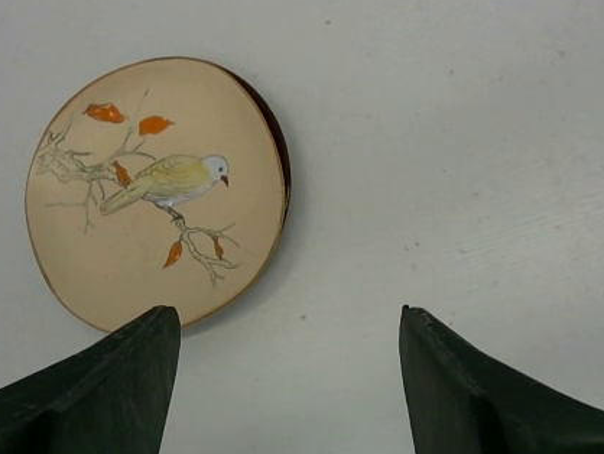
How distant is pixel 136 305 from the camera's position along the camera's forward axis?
401 mm

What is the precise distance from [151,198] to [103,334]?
0.374 ft

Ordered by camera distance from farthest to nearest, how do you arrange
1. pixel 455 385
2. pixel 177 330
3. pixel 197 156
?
pixel 197 156
pixel 177 330
pixel 455 385

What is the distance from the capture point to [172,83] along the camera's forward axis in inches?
16.62

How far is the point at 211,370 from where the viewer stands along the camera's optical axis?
1.333ft

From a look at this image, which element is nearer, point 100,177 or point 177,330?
point 177,330

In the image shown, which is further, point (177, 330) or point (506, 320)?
point (506, 320)

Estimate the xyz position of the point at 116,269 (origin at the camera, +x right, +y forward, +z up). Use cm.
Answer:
(-13.6, 41.3, -3.1)

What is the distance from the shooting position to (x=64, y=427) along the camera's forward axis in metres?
0.082

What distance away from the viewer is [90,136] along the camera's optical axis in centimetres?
43.3

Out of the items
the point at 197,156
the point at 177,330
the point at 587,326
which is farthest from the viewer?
the point at 197,156

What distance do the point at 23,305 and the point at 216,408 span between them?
18.3 centimetres

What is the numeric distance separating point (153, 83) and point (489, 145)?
247 mm

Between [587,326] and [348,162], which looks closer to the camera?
[587,326]

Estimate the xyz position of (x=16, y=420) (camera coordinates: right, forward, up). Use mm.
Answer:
(-38, 74, -26)

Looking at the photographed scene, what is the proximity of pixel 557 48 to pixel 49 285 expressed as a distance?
1.309ft

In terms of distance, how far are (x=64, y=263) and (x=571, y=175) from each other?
0.363 meters

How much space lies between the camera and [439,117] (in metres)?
0.401

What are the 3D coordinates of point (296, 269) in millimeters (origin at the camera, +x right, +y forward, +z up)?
(-4, 405, -31)

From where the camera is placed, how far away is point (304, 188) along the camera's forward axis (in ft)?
1.360

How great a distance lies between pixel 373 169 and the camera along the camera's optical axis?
1.329 ft

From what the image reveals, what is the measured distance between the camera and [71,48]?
48.4 centimetres

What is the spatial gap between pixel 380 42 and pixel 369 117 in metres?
0.058
